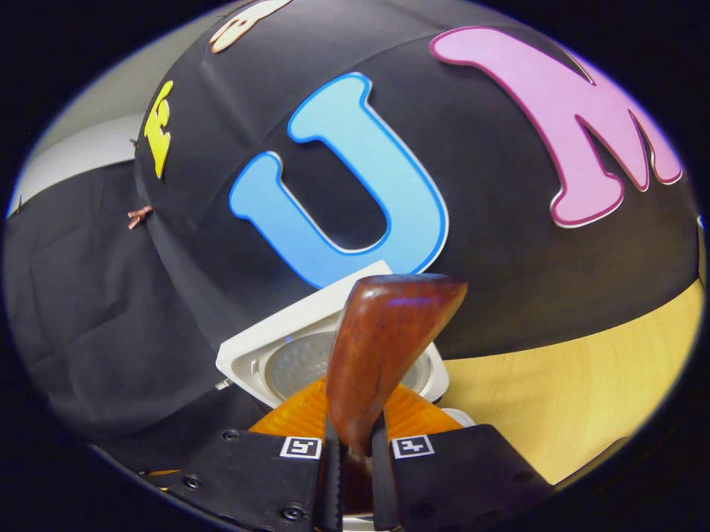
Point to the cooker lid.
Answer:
(286, 354)

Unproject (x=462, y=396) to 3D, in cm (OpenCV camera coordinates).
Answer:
(25.1, 33.6, 42.3)

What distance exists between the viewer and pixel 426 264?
30.8cm

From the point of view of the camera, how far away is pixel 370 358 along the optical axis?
67mm

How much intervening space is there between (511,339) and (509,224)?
29.1 centimetres

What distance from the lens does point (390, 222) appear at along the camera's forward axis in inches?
11.40

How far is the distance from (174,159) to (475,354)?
2.687 ft

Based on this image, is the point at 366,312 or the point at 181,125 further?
the point at 181,125

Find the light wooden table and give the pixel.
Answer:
(575, 399)

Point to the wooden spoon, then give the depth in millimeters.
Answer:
[390,340], 65 millimeters

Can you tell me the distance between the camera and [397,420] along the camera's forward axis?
8.2cm

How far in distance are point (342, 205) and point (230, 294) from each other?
40.6 cm

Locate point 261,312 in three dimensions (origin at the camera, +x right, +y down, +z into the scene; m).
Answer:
(-0.221, 0.123, 0.518)

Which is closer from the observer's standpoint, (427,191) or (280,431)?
(280,431)

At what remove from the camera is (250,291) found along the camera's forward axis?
493mm

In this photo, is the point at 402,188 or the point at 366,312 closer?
the point at 366,312

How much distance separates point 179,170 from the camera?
36.0cm

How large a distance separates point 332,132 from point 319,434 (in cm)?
30.8

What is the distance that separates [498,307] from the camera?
32.3 cm

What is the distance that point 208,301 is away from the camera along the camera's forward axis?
0.549 metres
